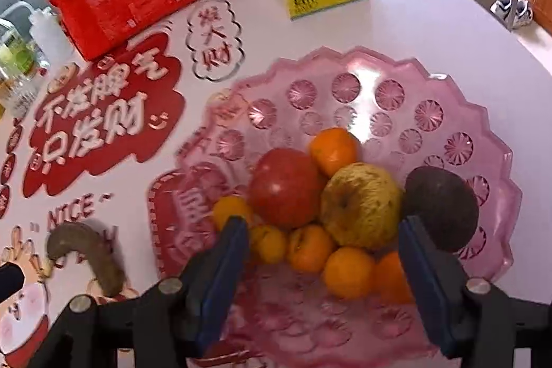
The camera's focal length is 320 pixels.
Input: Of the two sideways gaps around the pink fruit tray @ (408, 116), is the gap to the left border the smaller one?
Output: No.
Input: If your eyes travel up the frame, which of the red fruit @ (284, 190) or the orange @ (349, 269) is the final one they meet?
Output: The red fruit.
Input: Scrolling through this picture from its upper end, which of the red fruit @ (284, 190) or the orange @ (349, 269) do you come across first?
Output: The red fruit.
